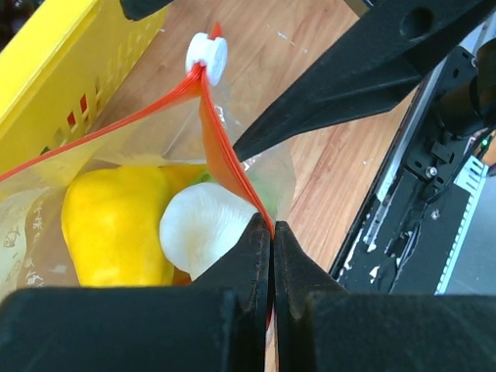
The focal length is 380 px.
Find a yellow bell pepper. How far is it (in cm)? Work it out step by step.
Location: (113, 208)
Endpoints: (62, 226), (157, 226)
Size in pixels = 157 − 62 = 95 px
Real size ≈ 6.1 cm
Distance from the camera = focal length × real size / size in pixels = 380 × 6.1 / 95 = 24.4 cm
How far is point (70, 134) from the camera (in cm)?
29.4
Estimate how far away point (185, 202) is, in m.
0.22
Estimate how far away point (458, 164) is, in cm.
47.8
